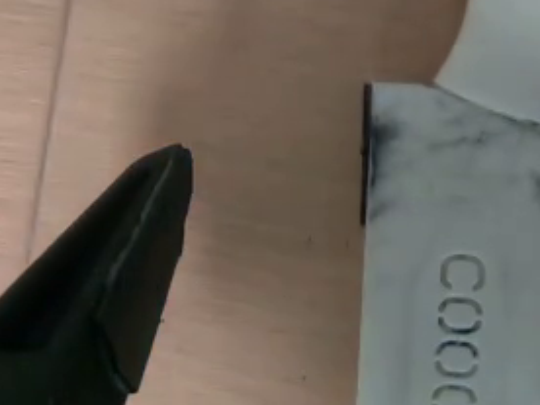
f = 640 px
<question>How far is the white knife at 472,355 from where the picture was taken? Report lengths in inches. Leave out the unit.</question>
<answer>4</answer>
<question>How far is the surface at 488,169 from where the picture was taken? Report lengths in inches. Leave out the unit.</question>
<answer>4</answer>
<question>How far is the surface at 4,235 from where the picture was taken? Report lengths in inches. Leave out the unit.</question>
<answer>6</answer>
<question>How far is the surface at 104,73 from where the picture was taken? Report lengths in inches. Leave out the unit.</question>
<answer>6</answer>
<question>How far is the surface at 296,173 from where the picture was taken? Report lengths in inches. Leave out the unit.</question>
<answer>6</answer>
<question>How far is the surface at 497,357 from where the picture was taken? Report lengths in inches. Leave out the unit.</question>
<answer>4</answer>
